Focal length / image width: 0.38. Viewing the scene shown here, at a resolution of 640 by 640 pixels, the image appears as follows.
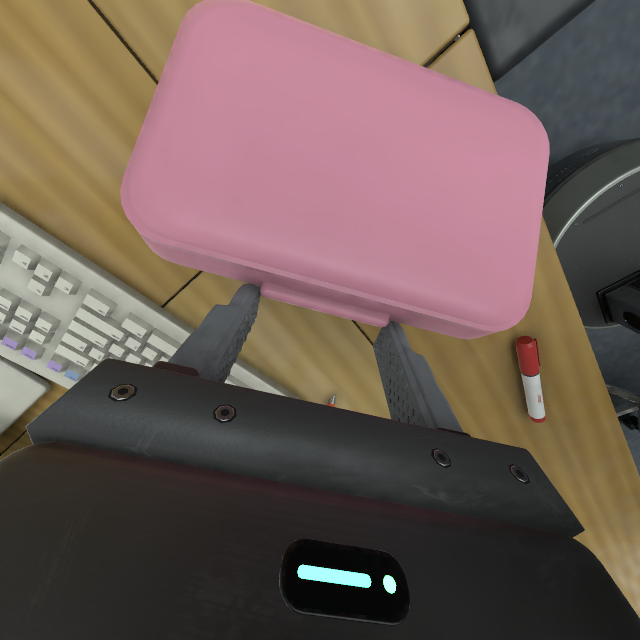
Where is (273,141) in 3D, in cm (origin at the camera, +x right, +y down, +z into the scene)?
(-2.1, -8.2, 12.1)

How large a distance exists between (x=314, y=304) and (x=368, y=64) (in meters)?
0.123

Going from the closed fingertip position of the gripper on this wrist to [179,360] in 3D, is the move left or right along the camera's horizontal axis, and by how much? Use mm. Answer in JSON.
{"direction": "left", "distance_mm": 44}

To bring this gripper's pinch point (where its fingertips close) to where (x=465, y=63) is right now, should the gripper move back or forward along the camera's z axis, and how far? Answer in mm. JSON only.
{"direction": "forward", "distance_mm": 40}

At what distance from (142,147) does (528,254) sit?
188 mm

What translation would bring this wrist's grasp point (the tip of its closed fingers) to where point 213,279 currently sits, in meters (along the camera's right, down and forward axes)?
(-0.111, -0.041, 0.124)

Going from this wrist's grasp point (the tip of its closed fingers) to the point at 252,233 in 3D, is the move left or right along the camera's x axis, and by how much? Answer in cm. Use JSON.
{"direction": "left", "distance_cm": 2.9}

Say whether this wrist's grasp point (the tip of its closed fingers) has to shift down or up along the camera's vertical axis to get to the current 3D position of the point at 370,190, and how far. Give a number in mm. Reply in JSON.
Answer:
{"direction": "up", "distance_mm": 60}

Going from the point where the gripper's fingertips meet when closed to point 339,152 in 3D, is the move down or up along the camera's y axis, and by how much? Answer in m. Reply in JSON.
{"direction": "up", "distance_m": 0.078}

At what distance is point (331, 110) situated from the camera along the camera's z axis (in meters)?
0.127

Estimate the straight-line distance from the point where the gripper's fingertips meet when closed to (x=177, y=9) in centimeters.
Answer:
23.6

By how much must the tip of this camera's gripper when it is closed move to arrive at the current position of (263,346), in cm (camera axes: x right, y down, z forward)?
(-6.7, 3.3, 16.3)

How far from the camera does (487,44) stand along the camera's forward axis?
0.229m

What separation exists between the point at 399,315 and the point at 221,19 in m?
0.165

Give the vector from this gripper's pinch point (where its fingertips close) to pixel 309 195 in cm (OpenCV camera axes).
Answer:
(-0.5, -5.6, -3.2)

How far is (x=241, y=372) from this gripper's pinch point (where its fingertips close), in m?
0.200

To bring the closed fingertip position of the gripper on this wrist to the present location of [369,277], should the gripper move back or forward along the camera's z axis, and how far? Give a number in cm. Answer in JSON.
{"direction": "back", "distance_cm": 3.1}

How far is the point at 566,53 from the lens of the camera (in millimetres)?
727

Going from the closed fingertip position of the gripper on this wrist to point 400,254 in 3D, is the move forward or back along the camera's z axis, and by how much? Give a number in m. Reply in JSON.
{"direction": "back", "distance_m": 0.029}

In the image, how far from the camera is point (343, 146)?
0.126m
